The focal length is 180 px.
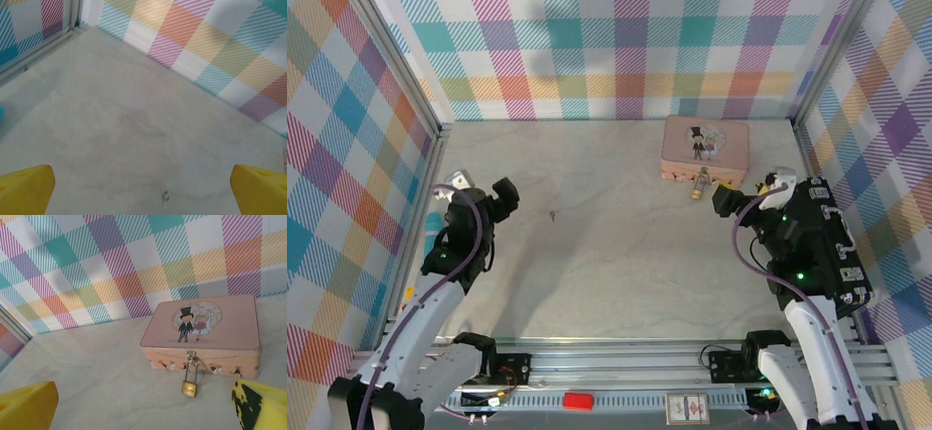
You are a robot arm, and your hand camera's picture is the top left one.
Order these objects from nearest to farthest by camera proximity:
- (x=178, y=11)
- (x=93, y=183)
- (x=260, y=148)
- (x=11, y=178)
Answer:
(x=11, y=178) → (x=93, y=183) → (x=178, y=11) → (x=260, y=148)

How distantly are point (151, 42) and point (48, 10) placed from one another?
0.288m

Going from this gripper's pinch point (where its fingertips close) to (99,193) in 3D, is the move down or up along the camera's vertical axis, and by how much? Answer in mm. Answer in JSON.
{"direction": "down", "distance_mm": 103}

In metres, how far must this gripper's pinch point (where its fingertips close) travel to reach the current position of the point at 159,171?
0.268

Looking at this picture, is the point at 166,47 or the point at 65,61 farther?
the point at 166,47

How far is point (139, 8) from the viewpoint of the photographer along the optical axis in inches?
18.85

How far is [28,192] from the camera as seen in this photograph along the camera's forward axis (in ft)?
0.242

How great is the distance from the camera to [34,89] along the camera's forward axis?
1.133ft

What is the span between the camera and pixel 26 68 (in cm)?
38.5

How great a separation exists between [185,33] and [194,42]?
1.44 inches

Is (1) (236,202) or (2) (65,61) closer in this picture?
(1) (236,202)

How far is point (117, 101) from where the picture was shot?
406 mm

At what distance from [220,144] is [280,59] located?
267mm

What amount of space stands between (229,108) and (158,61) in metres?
0.273

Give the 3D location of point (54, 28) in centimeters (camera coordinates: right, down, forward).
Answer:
(-25.3, -23.2, 50.8)

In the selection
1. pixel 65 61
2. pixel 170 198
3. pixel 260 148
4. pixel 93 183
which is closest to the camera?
pixel 93 183

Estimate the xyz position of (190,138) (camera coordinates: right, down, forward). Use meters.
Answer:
(0.120, 0.073, 0.422)

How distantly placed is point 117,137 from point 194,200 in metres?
0.192

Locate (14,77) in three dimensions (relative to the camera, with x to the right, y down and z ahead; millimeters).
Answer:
(-264, -64, 362)

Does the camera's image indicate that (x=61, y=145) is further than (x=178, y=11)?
No

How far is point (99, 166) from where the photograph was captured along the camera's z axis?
0.307 m

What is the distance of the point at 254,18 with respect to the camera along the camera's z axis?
409 mm

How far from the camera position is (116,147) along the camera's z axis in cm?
34.0

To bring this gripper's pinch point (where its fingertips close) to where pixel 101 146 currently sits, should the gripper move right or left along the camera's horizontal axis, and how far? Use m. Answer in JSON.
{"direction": "left", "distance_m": 0.074}

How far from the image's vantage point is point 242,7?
0.403 meters

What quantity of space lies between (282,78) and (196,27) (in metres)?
0.272

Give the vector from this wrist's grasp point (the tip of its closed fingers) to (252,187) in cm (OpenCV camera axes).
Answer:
(4.9, 0.0, -1.5)
